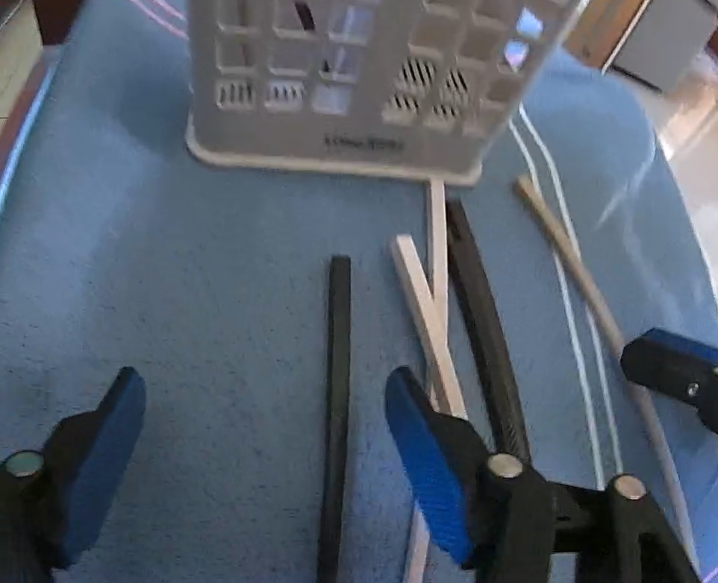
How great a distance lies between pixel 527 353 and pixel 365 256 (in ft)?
0.244

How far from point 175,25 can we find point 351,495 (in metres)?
0.221

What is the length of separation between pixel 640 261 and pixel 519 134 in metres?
0.096

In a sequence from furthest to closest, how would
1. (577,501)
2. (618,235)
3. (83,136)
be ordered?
1. (618,235)
2. (83,136)
3. (577,501)

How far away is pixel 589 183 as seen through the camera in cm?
22.7

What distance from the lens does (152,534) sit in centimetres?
10.5

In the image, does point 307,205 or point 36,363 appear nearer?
point 36,363

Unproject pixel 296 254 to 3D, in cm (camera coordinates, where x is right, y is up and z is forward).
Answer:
(-2.2, 1.3, 16.0)

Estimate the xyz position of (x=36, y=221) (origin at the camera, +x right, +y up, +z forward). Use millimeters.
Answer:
(-111, 23, 129)

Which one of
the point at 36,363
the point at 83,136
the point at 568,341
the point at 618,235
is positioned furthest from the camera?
the point at 618,235

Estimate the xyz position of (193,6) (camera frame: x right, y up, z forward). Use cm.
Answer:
(-4.4, 8.2, 10.6)

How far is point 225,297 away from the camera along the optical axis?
14.5 centimetres

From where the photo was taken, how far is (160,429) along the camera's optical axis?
0.119m

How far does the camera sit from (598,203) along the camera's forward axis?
0.223m

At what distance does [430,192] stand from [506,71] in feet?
0.203

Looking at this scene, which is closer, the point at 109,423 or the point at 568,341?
the point at 109,423

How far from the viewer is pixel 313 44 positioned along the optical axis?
4.90 inches

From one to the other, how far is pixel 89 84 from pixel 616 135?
295 mm

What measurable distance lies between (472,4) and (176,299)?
0.132 meters

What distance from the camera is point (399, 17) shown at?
11.9 cm

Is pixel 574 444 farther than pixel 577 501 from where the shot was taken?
Yes

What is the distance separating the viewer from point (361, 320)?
157 millimetres

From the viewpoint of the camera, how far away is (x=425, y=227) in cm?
18.3
